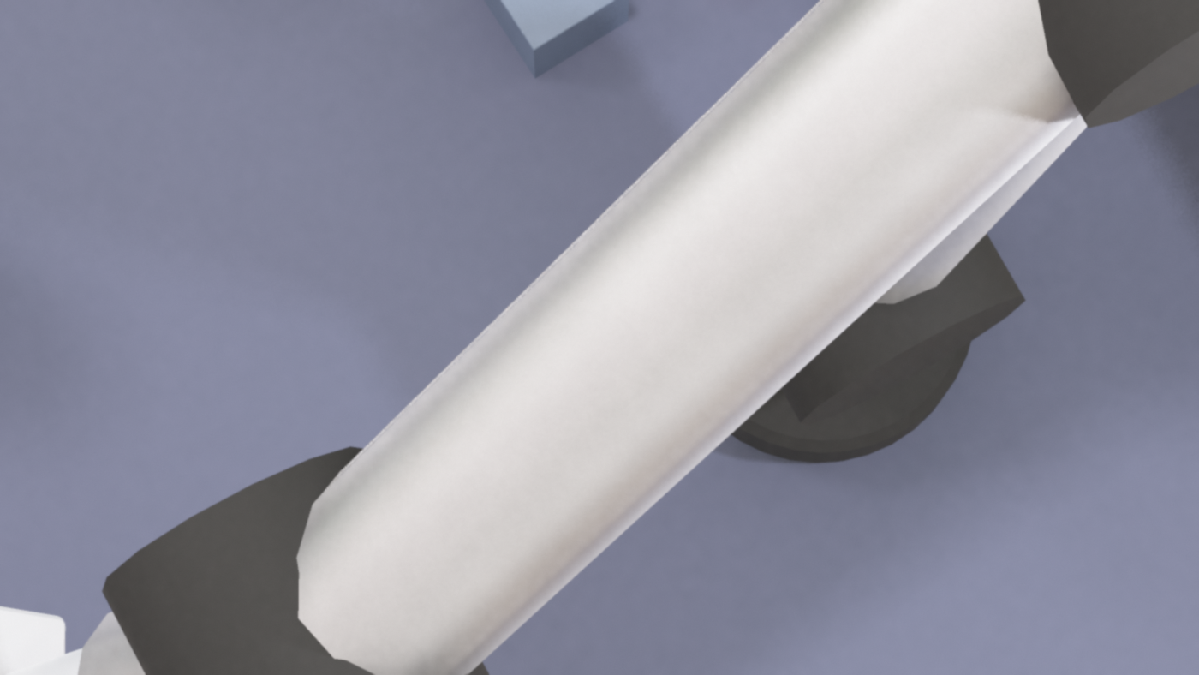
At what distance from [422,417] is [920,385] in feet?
1.175

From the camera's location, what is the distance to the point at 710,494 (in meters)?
1.267

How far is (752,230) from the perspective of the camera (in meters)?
0.859

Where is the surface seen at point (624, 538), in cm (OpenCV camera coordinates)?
(0.9, 7.6, 126.4)

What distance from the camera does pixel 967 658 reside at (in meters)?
1.257

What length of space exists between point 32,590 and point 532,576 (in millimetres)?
390

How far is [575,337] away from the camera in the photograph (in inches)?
34.93

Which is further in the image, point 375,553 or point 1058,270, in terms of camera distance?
point 1058,270

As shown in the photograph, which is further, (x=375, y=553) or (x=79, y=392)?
(x=79, y=392)

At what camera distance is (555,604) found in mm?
1259

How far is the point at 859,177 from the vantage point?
84.6 centimetres

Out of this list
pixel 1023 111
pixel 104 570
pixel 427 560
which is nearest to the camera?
pixel 1023 111

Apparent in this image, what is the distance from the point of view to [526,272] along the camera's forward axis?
1281mm

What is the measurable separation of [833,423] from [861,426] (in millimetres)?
10

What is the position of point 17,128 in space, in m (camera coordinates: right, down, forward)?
(-0.223, -0.080, 1.290)

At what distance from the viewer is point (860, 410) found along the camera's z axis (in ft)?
4.059

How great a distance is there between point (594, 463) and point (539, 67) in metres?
0.410

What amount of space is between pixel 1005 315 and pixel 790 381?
83 millimetres

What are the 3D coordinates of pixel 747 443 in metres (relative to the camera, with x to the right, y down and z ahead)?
(0.056, 0.040, 1.263)

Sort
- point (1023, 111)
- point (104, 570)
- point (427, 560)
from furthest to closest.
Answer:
point (104, 570)
point (427, 560)
point (1023, 111)

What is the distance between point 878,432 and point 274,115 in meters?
0.263

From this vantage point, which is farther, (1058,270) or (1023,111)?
(1058,270)

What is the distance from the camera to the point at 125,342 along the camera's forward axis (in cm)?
127.6
